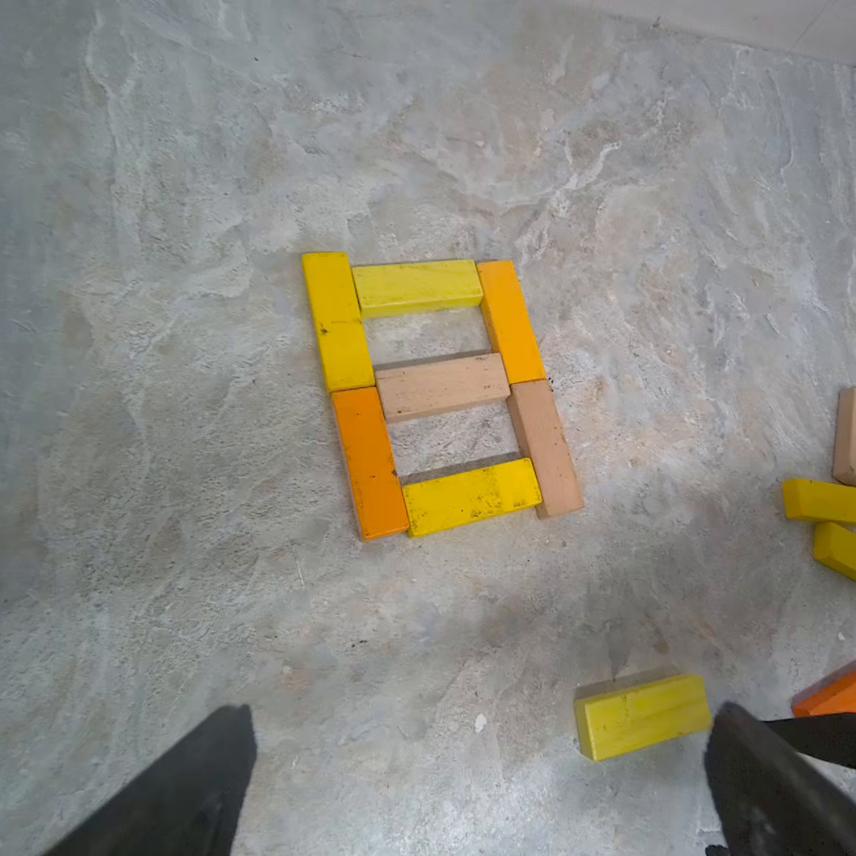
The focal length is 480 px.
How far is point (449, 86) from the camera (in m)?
0.401
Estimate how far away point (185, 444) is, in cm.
26.8
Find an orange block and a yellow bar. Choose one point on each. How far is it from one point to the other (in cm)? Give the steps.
Orange block: pixel (378, 494), depth ≈ 28.1 cm
Yellow bar: pixel (396, 289), depth ≈ 32.1 cm
Offset in the image plane ≈ 12.5 cm
Depth offset = 32.1 - 28.1 = 4.0 cm
Straight-line distance = √(offset in the image plane² + depth offset²) = √(12.5² + 4.0²) = 13.1 cm
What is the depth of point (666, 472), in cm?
36.4
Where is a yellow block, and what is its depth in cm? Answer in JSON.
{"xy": [625, 720], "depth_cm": 28.9}
